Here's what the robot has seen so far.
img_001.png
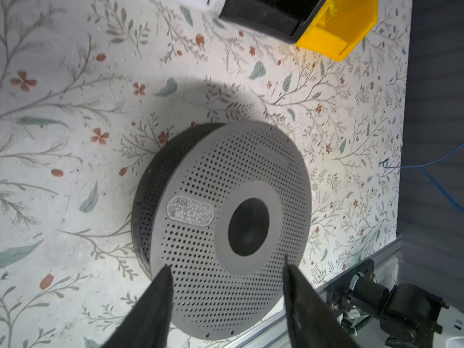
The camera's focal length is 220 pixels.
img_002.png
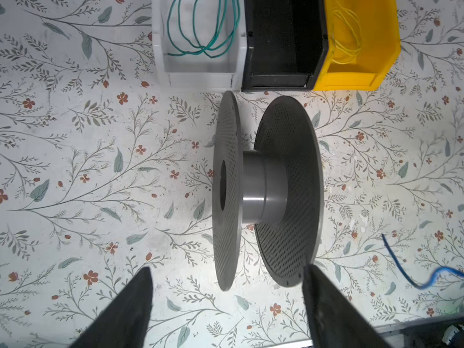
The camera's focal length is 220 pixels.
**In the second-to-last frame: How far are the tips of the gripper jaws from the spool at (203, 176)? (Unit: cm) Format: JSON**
{"value_cm": 9.7}

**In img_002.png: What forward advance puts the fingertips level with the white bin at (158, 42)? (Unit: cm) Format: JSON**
{"value_cm": 24.5}

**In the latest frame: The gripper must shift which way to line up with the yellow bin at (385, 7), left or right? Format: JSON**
{"value": "right"}

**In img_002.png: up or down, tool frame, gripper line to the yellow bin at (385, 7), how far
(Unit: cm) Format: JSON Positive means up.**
{"up_cm": 12.4}

